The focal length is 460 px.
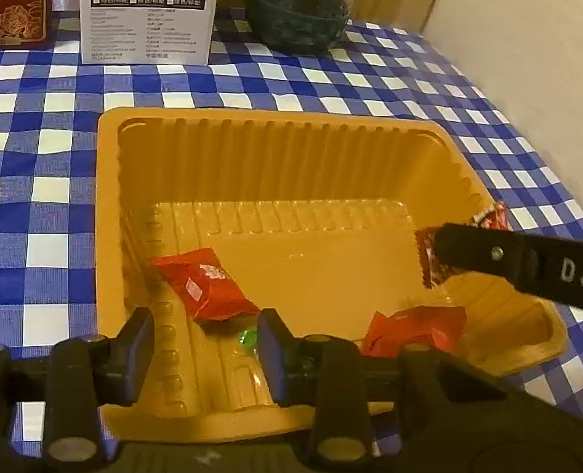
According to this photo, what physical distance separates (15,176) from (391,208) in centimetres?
29.8

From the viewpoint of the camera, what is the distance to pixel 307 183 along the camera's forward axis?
0.347m

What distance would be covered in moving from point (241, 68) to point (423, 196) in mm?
232

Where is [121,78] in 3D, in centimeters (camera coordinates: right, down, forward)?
(-15.9, -15.1, 39.7)

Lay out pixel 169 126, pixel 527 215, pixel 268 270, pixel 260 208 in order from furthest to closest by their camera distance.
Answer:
pixel 527 215 > pixel 260 208 > pixel 268 270 > pixel 169 126

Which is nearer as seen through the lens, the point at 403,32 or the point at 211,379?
the point at 211,379

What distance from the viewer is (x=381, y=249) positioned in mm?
346

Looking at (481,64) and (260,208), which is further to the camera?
(481,64)

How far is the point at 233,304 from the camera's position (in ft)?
0.823

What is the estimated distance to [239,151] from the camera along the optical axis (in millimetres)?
312

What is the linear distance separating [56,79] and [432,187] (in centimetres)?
35.0

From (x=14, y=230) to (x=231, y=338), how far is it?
0.517ft

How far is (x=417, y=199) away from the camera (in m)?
0.372

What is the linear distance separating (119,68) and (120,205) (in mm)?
250

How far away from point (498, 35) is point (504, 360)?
0.512 m

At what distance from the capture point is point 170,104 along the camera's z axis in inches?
15.43

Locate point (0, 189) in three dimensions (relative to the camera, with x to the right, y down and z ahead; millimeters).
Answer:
(-204, -32, 276)

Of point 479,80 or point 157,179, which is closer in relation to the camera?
point 157,179

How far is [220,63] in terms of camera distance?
0.455m

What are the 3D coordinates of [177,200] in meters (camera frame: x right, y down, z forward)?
(-0.081, -0.025, 0.318)

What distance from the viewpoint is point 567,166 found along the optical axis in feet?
1.654

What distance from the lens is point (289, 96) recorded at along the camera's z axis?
1.470 feet

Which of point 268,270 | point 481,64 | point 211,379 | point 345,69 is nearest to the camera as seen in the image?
point 211,379
